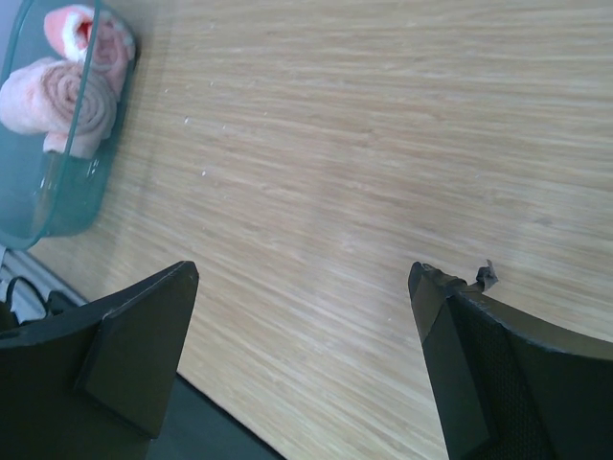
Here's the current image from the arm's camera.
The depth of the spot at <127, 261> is 19 in.
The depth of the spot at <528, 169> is 9 in.
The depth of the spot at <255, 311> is 14 in.
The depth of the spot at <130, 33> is 19 in.
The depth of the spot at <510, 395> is 3 in.
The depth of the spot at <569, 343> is 3 in.
